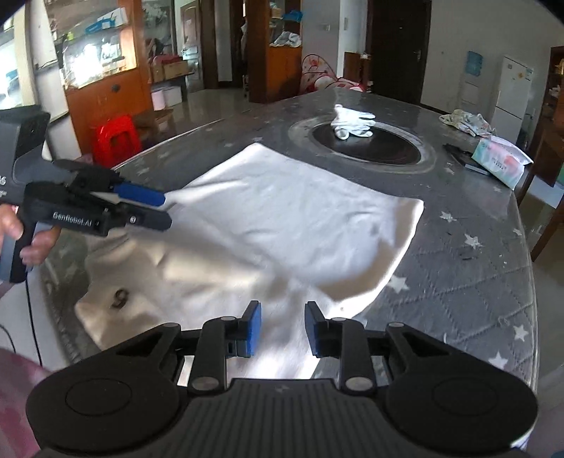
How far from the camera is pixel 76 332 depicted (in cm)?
18.0

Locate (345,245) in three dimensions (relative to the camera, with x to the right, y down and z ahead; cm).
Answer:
(6.3, 0.2, 25.7)

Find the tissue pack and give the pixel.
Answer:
[500,162]

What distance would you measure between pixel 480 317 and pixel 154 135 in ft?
7.146

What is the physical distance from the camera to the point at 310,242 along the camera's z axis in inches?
10.29

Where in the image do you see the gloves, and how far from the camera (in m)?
[352, 123], 0.530 m

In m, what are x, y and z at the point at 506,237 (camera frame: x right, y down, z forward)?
(0.328, -0.009, 0.277)

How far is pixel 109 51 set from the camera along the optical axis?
1.338m

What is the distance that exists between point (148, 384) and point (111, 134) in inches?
76.65

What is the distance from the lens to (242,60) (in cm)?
325.1

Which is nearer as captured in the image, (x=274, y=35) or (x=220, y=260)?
(x=220, y=260)

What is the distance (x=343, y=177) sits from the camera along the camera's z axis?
1.215ft

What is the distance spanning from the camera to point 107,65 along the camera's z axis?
1381mm

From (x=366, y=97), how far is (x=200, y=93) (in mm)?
4075

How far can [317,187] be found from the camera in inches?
13.17

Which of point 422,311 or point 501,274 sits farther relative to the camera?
point 501,274

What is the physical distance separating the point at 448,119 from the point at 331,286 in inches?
33.20

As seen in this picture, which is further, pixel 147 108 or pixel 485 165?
pixel 147 108

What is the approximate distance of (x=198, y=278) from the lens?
226 mm
